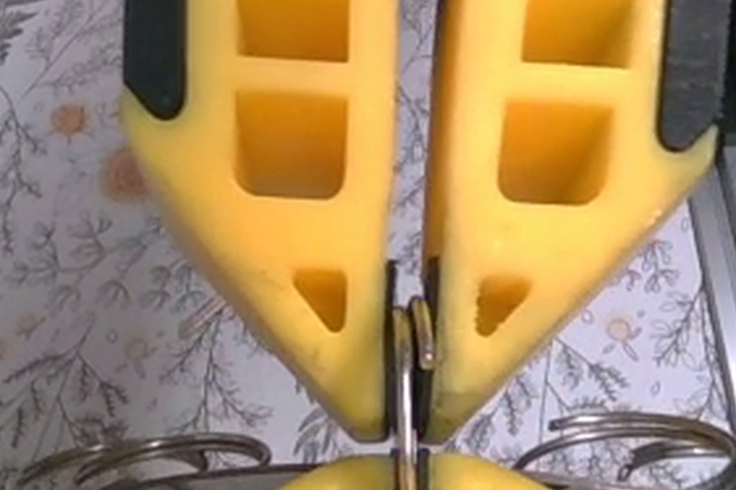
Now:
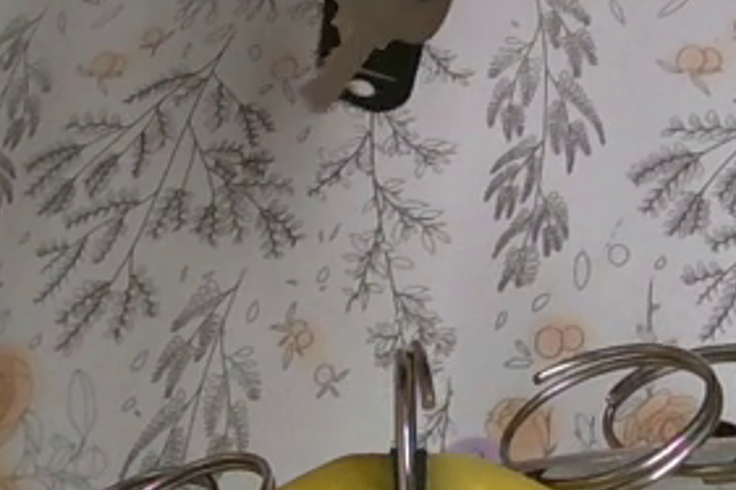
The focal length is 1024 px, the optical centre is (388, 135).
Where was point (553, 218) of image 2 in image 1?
hidden
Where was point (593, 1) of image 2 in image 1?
hidden
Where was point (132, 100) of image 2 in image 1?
[10, 380]
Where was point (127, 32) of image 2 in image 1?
[4, 320]
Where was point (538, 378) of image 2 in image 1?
out of view
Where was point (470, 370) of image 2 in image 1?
out of view
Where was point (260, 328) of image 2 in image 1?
out of view
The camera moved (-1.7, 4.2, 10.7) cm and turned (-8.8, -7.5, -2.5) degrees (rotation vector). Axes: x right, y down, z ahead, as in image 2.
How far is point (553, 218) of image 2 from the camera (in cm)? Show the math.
In image 1: hidden, so can't triangulate
Depth ≈ 30.0 cm
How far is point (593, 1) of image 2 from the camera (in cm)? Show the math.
In image 1: hidden, so can't triangulate
Depth ≈ 33.5 cm
